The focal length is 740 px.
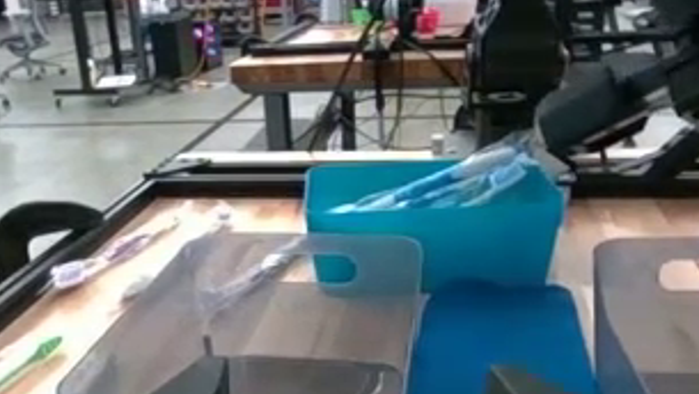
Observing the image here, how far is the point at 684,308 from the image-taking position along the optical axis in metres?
0.440

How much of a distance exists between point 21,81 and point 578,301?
5352 mm

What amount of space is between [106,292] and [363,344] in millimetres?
226

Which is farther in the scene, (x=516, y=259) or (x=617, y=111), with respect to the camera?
(x=516, y=259)

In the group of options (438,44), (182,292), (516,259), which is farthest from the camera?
(438,44)

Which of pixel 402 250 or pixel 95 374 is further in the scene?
pixel 402 250

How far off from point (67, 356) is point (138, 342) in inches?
5.75

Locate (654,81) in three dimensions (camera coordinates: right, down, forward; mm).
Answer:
(134, -50, 347)

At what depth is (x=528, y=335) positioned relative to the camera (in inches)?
18.86

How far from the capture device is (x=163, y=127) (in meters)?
4.787

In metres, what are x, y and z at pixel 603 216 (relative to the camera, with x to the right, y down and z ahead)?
(0.229, 0.019, 0.694)

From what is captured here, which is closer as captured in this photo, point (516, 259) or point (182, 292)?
point (182, 292)

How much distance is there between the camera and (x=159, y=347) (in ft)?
1.272

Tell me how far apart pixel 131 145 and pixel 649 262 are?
428.7cm

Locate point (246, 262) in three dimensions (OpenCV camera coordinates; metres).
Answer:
(-0.062, 0.039, 0.441)

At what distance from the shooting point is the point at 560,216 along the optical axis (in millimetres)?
534

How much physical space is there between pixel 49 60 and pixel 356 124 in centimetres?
396.3

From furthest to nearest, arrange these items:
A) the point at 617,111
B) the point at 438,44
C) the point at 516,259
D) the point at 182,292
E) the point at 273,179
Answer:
1. the point at 438,44
2. the point at 273,179
3. the point at 516,259
4. the point at 182,292
5. the point at 617,111

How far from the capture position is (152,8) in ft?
15.886

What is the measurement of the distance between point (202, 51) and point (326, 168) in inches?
178.56

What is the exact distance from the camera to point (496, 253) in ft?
1.788

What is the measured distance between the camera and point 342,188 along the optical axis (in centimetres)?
62.4

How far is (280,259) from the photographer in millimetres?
440
